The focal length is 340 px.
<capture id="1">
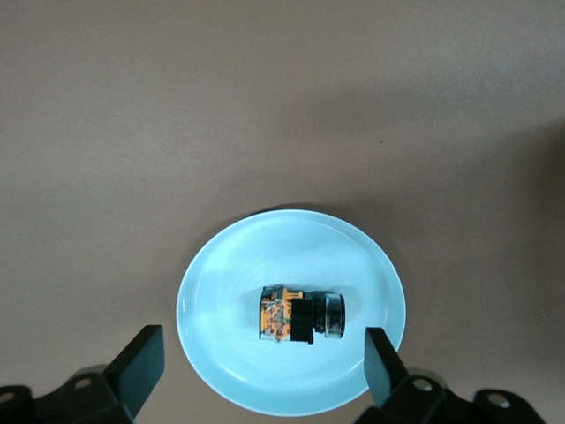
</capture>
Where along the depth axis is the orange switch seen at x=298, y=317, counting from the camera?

I'd say 262 millimetres.

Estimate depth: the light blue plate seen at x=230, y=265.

281 millimetres from the camera.

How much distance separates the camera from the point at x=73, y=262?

Maybe 283 millimetres.

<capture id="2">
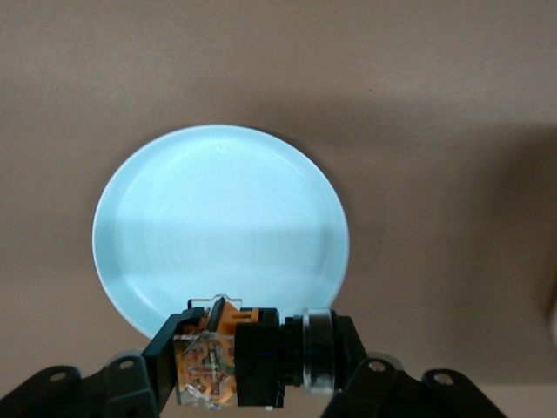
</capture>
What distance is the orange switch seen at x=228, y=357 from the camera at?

Roughly 129 millimetres.

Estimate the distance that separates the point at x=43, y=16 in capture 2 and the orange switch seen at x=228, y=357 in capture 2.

Somewhere around 228 millimetres.

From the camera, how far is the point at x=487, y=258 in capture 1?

Roughly 286 millimetres from the viewpoint.

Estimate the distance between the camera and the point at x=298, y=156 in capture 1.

Its depth is about 265 millimetres.

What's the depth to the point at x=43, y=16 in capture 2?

The depth is 205 millimetres.

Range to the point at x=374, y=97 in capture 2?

That's 238 millimetres.

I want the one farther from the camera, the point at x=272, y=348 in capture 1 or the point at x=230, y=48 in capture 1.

It would be the point at x=272, y=348 in capture 1.

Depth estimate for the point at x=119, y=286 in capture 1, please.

288 millimetres from the camera.

